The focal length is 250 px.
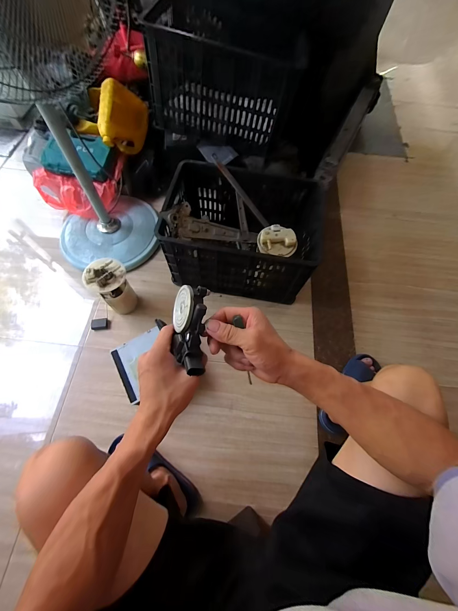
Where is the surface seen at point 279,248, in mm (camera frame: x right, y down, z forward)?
(150, -170, 736)

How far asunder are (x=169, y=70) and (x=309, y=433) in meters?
1.182

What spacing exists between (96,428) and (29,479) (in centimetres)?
46.6

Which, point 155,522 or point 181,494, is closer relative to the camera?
point 155,522

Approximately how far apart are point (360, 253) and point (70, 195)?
1199mm

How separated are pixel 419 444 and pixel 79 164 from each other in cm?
98.5

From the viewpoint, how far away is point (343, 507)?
15.56 inches

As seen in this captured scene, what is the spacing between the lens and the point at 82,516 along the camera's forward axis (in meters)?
0.272

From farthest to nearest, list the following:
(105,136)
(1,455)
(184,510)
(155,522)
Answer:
(105,136)
(1,455)
(184,510)
(155,522)

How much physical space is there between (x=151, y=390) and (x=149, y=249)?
77.6 centimetres

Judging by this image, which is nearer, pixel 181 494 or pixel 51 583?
pixel 51 583

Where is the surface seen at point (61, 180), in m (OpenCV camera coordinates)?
(-0.643, -0.482, 0.946)

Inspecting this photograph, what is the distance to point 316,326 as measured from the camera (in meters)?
0.908

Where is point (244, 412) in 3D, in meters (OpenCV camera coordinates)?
(0.050, 0.339, 0.779)

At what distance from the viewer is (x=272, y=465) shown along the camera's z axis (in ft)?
2.379

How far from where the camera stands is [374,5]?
0.763 m

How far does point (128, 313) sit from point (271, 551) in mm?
764

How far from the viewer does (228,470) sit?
0.711 m

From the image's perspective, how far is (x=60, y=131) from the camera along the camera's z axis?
2.068ft

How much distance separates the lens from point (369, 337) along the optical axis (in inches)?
35.69

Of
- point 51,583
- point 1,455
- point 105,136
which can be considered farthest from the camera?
point 105,136

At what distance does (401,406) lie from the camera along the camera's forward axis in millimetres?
306

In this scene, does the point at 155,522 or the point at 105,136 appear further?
the point at 105,136
